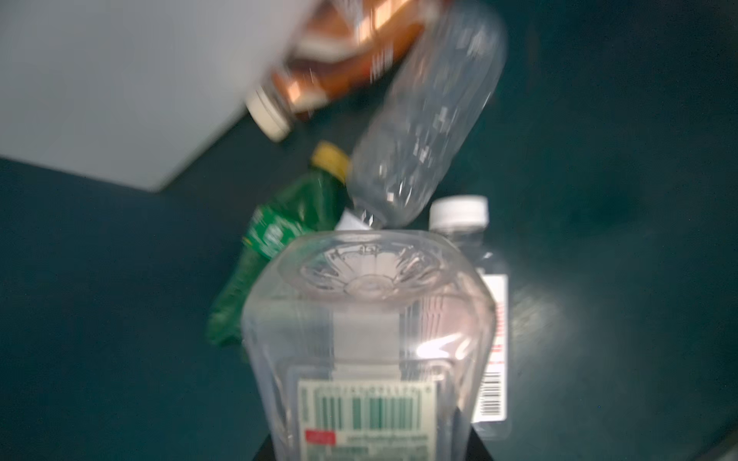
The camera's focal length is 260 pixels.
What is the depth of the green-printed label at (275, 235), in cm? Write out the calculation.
True size ≈ 2.9 cm
Edge pixels: (265, 256), (286, 217)
Size in pixels = sqrt((286 - 265)^2 + (256 - 217)^2) = 44 px
Depth = focal length * true size / size in pixels = 260 * 2.9 / 44 = 17.1 cm
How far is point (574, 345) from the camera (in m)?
0.21
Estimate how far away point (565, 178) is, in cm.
20.2
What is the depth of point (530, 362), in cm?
20.8
